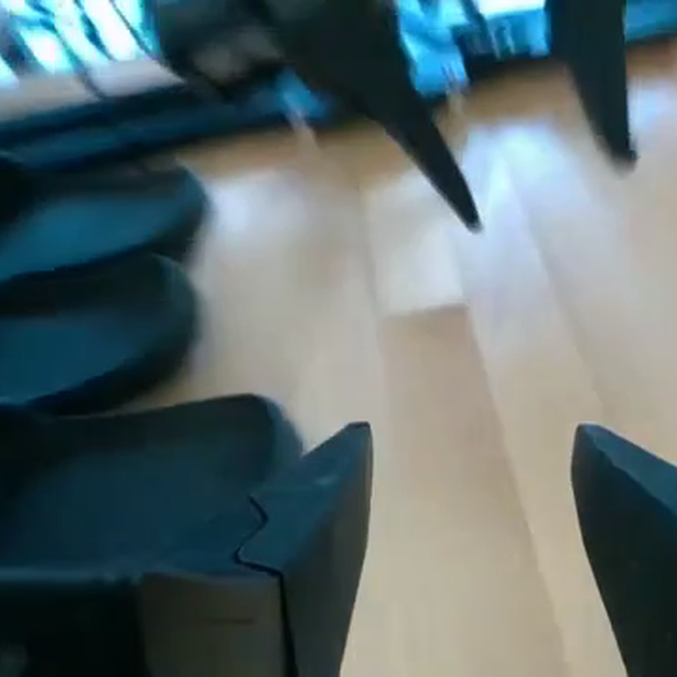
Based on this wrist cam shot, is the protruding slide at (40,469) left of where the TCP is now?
yes

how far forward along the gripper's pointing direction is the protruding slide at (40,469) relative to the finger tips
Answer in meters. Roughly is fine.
0.13

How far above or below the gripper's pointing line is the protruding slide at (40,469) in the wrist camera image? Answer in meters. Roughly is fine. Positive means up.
-0.08

